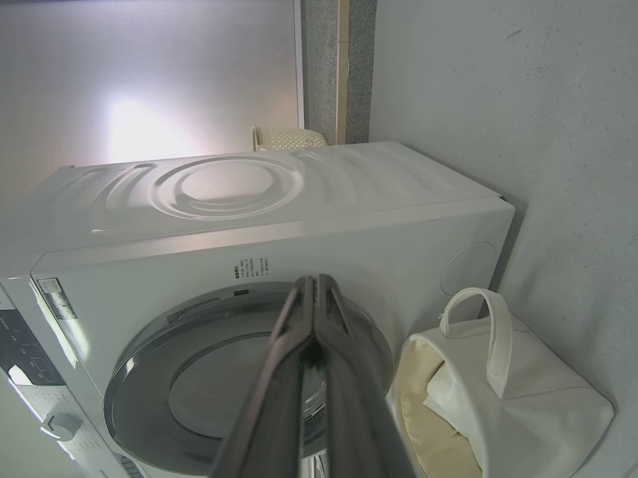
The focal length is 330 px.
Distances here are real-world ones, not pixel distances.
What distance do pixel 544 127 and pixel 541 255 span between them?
0.202 m

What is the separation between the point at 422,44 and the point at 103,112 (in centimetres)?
105.8

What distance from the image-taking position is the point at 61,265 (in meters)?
0.395

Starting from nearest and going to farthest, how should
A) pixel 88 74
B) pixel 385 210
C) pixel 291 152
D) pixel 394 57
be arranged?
pixel 385 210
pixel 291 152
pixel 394 57
pixel 88 74

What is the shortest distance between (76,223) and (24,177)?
37.77 inches

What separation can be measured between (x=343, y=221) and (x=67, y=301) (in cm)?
38.8

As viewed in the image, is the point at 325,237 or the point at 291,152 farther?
the point at 291,152

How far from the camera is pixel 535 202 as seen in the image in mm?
525

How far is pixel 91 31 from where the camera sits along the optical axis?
1.000 metres

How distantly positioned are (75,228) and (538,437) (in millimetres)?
717

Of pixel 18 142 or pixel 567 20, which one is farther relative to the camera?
pixel 18 142

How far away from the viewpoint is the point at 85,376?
0.485 m

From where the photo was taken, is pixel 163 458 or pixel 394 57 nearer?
pixel 163 458

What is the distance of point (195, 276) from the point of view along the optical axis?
1.474ft

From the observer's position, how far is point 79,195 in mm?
562

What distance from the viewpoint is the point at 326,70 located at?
1071mm

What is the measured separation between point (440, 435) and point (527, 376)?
0.961 feet

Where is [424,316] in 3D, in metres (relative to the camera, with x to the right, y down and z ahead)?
(0.195, 0.146, 0.611)

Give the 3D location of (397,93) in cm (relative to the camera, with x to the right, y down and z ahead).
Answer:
(21.6, -40.7, 90.7)

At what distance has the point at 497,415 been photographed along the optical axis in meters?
0.417

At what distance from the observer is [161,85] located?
1127mm

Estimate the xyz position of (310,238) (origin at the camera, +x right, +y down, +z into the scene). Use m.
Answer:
(-0.014, -0.001, 0.466)

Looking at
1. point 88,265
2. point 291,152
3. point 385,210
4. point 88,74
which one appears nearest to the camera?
point 88,265
